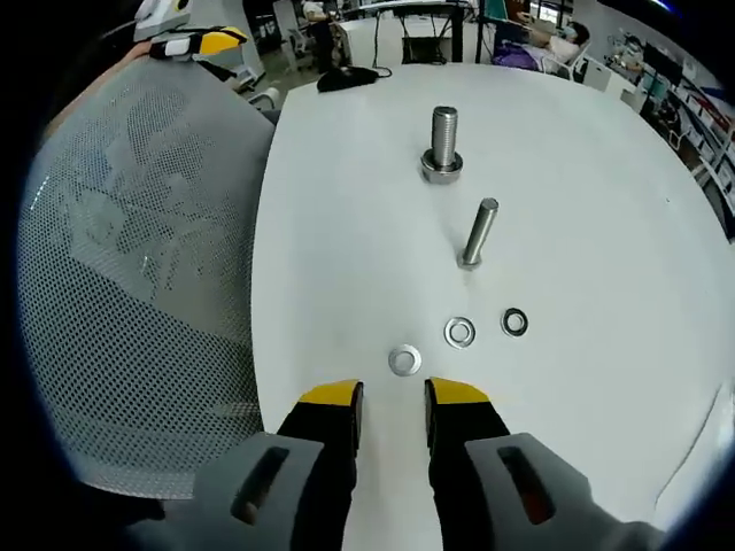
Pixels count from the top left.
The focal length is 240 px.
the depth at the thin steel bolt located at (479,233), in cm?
Roughly 12.6 cm.
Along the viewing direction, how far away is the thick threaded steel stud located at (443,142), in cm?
16.4 cm from the camera.
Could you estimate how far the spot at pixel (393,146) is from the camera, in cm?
Estimated at 23.1 cm.
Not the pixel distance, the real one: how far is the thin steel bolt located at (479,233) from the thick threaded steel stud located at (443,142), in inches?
The distance is about 3.4 in.
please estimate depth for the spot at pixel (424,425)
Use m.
0.121 m or so.
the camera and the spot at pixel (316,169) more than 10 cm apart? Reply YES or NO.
YES
